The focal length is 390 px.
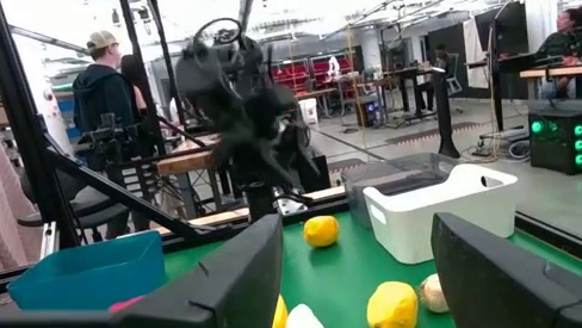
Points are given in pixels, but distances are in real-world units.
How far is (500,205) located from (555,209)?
243.0cm

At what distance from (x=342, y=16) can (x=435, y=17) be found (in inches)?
47.08

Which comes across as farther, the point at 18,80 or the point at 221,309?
the point at 18,80

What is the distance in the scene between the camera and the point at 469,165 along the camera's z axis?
627 millimetres

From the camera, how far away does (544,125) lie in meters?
3.188

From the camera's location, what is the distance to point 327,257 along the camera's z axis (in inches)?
23.43

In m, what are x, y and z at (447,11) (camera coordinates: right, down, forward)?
(1.996, -1.939, 4.790)

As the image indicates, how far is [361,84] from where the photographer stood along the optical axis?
496.2 centimetres

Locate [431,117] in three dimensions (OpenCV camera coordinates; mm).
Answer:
(1901, -630, 5126)

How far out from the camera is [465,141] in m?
4.244

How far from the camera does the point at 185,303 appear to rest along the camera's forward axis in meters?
0.062

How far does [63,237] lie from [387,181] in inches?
24.33

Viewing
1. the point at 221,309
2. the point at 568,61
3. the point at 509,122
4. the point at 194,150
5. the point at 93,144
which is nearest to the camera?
the point at 221,309

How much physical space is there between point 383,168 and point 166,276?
1.497 feet

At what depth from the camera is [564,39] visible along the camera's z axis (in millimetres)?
3142

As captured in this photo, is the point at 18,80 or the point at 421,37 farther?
the point at 421,37

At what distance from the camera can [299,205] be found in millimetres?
816

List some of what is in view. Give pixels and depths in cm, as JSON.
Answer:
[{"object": "person", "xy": [103, 86], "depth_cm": 234.4}]
